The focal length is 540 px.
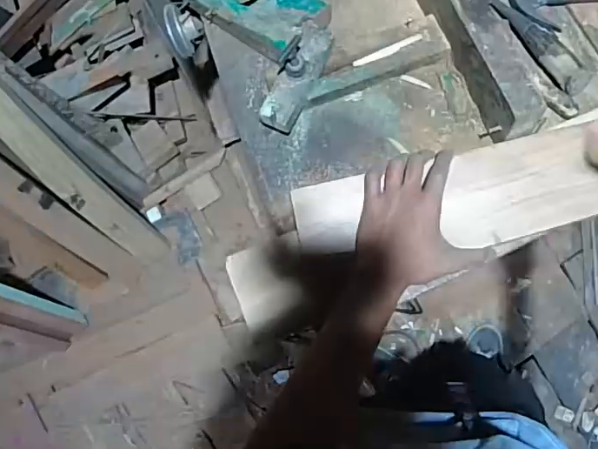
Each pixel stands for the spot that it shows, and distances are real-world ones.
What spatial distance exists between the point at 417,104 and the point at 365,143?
8.7 centimetres

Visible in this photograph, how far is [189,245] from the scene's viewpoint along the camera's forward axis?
1.424 metres

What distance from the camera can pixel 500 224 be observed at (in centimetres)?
58.2

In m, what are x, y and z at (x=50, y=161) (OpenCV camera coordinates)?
(-0.517, -0.112, 1.015)

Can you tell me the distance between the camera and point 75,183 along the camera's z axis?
1088mm

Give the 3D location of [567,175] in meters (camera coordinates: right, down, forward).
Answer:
(0.321, -0.055, 0.585)

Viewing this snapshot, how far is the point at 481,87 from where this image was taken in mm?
608

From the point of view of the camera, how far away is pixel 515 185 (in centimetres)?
59.6

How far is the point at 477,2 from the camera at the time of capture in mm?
577

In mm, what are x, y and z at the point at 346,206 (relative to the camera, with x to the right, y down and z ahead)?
(55, -20, 612)

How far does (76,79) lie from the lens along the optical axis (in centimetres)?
109.6

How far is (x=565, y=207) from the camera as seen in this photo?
22.51 inches

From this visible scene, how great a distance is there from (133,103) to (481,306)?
3.419 ft

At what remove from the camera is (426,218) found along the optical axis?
0.563 m
